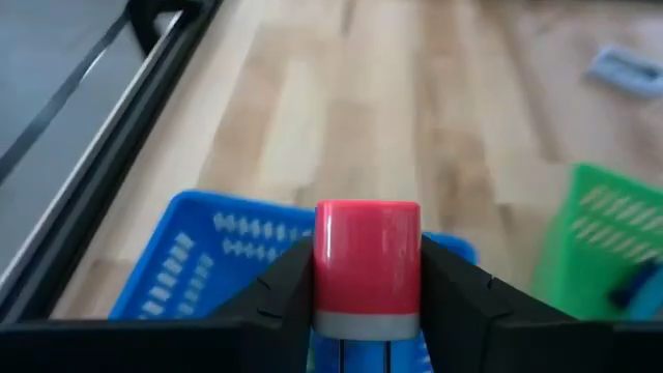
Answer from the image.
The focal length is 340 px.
In this image, the depth of pixel (19, 52) is roughly 65.7 in.
A straight line from pixel (416, 316) to pixel (19, 52) would be 93.2 in long.
From the viewpoint of this photo, pixel (503, 55) is 13.3 in away.
Comparing pixel (416, 316) and pixel (351, 44), the more distant object is pixel (351, 44).
The estimated distance from pixel (369, 24) to pixel (359, 42) is 1.4 in.
Of the two, pixel (407, 315) and pixel (359, 42), the one nearest the camera is pixel (407, 315).
Relative to the camera, pixel (369, 24) sits at a depth of 14.2 in.
Straight-line distance, pixel (503, 55) to pixel (407, 315): 13.5 in.
